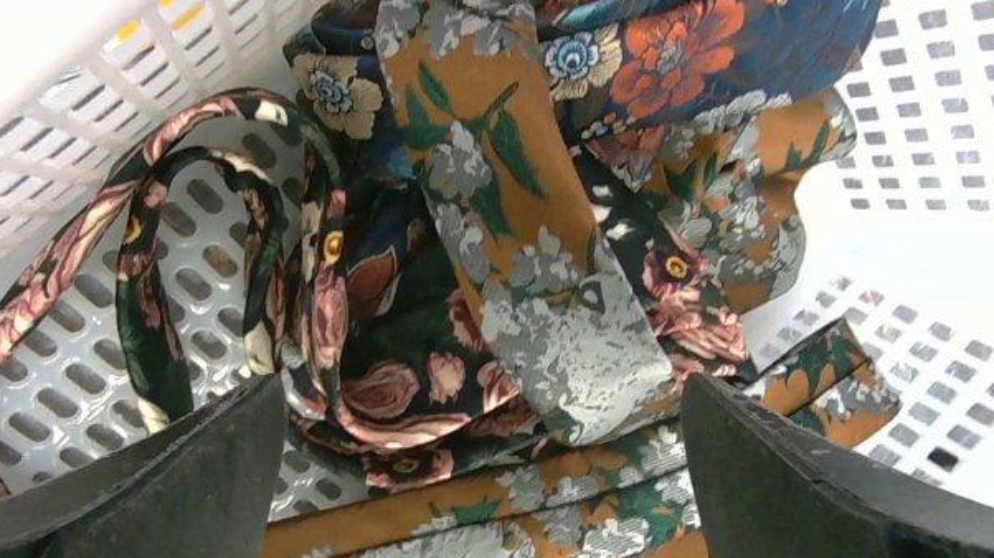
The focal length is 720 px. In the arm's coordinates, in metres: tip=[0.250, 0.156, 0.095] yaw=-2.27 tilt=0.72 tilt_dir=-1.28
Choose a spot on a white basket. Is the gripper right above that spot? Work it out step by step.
White basket: pixel (988, 220)
Where the gripper would land: (449, 364)
Offset right in the image ≈ 0.205 m
Offset up in the image ≈ 0.016 m
Image right, in the arm's axes = (cos(yaw), sin(yaw)) = (cos(-2.27), sin(-2.27)) = (-0.644, -0.765)
Image up, in the arm's axes = (-sin(yaw), cos(yaw)) = (0.765, -0.644)
Move = offset right × image right + offset up × image up = 0.205 × (-0.644, -0.765) + 0.016 × (0.765, -0.644) = (-0.120, -0.167) m
New position = tip + move = (0.250, 0.156) + (-0.120, -0.167) = (0.130, -0.011) m
Distance to move = √((-0.120)² + (-0.167)²) = 0.206 m
Lined up (within 0.02 m)? 0.206 ≥ 0.02, so no
